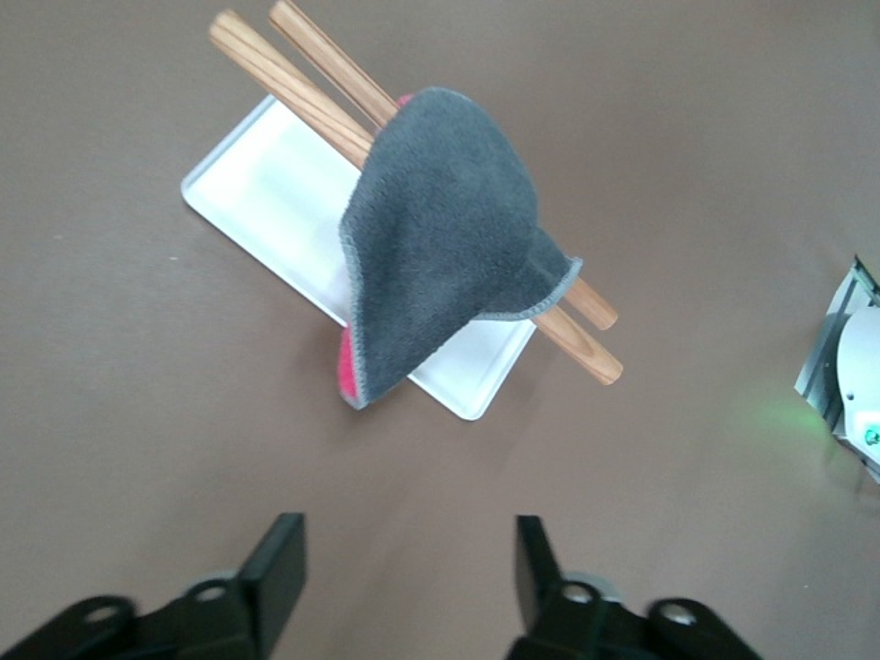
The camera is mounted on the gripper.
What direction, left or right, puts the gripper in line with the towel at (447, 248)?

Right

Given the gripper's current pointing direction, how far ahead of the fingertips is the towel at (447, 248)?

78 mm

